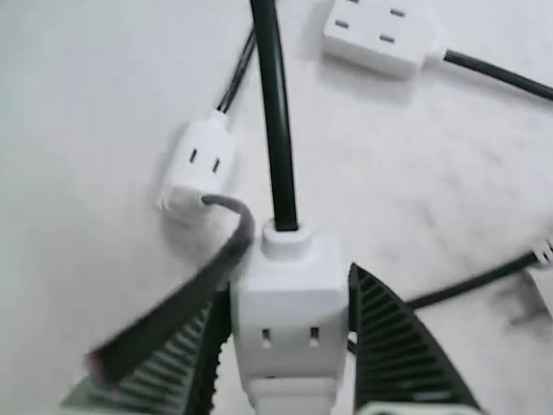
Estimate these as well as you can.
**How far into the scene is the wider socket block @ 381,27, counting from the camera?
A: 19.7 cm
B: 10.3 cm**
A: 19.7 cm

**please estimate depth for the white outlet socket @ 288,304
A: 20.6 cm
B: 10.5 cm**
B: 10.5 cm

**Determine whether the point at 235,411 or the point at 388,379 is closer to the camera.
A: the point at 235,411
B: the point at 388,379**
B: the point at 388,379

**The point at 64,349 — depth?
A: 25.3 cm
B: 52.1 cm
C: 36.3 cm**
A: 25.3 cm

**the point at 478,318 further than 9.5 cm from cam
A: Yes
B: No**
A: Yes

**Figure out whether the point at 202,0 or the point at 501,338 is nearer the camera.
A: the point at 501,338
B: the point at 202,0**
A: the point at 501,338

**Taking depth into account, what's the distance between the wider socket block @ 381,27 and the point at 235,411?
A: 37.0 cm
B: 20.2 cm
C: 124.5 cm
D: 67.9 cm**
B: 20.2 cm

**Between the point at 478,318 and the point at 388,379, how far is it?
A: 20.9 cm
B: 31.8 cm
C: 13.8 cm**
C: 13.8 cm

